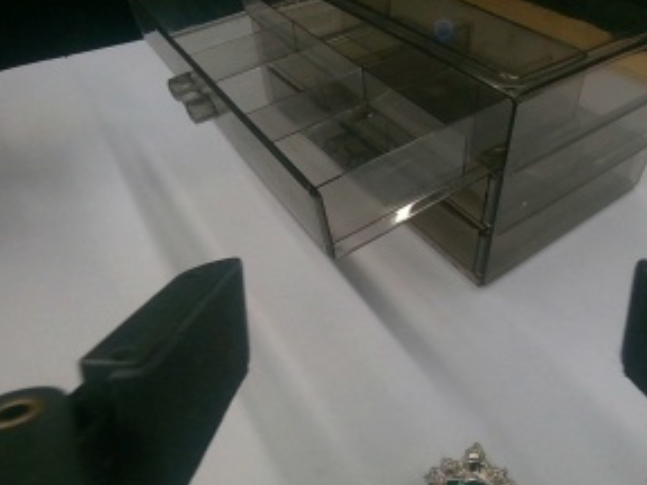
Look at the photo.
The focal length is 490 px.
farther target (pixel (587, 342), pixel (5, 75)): pixel (5, 75)
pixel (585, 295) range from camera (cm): 23
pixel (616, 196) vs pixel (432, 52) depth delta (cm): 8
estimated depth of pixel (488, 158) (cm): 19
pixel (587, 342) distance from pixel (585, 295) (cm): 3
